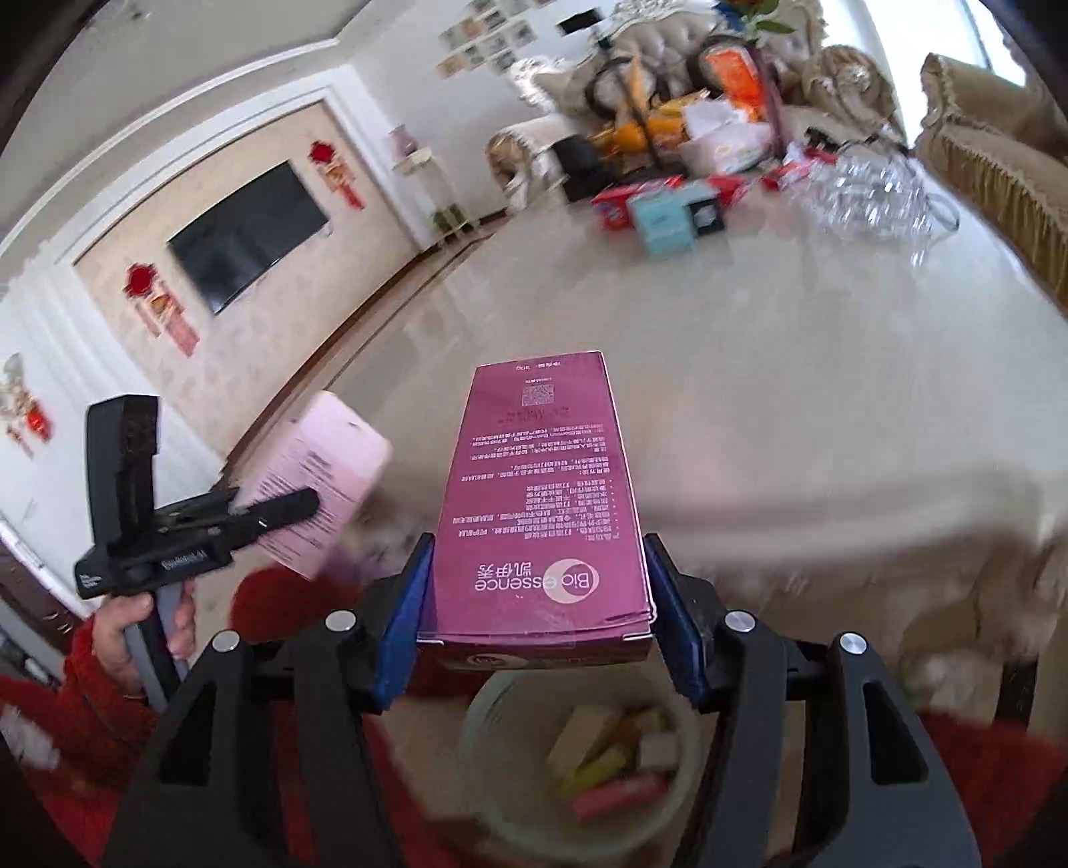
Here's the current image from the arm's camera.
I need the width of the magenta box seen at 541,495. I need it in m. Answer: The magenta box seen at 541,495 measures 0.054m across.
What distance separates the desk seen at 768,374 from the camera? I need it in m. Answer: The camera sees the desk seen at 768,374 at a depth of 0.203m.
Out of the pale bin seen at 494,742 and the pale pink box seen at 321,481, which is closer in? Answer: Measured from the camera, the closer of the pale bin seen at 494,742 and the pale pink box seen at 321,481 is the pale pink box.
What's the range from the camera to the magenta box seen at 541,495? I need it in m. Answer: Relative to the camera, the magenta box seen at 541,495 sits at a depth of 0.113m.
